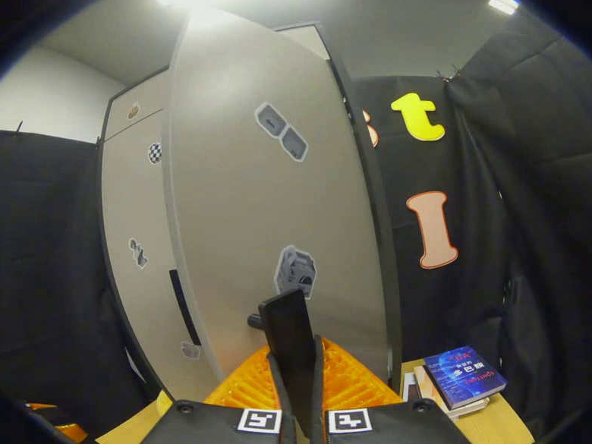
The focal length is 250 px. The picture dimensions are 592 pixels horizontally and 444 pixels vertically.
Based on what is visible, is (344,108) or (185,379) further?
(185,379)

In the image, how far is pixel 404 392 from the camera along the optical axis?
0.525 m

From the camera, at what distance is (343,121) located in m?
0.287

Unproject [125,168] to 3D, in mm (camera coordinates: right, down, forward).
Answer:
(-326, -122, 375)

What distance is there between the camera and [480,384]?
1.140 ft

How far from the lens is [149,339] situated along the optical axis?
0.365 m

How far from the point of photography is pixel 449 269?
0.797m

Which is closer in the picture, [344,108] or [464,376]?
[344,108]

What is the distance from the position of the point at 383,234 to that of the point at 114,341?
124.1 centimetres

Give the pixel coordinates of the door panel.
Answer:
[264,211]

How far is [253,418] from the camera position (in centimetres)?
5.6

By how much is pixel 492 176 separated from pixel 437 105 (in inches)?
16.41

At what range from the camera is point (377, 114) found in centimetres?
84.7

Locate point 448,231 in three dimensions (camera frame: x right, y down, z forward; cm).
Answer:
(58.2, 3.2, 79.9)

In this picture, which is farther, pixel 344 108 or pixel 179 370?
pixel 179 370

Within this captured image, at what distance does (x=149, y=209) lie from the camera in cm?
36.2

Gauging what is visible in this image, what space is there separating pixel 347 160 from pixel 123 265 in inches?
16.92

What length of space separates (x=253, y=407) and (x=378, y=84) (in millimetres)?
1156
